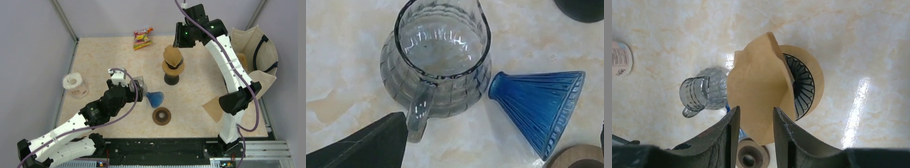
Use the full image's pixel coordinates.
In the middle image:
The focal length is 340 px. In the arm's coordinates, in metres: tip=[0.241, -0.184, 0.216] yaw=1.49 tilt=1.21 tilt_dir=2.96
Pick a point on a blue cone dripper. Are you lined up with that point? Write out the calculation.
Blue cone dripper: at (543, 104)
Going straight down, the gripper lands at: (450, 163)
Gap right in the picture: about 0.074 m
Gap up in the picture: about 0.049 m
Picture right, in the arm's axes = (cos(yaw), sin(yaw)) = (cos(1.49), sin(1.49)) = (0.081, 0.997)
Picture up, in the arm's axes = (-sin(yaw), cos(yaw)) = (-0.997, 0.081)
Move = gap right * picture right + gap up * picture up = 0.074 * (0.081, 0.997) + 0.049 * (-0.997, 0.081) = (-0.043, 0.078) m
Goal = tip + move = (0.241, -0.184) + (-0.043, 0.078) = (0.198, -0.106) m
Length of the move = sqrt((-0.043)^2 + 0.078^2) = 0.089 m
Lined up (within 0.02 m)? 0.089 >= 0.02, so no
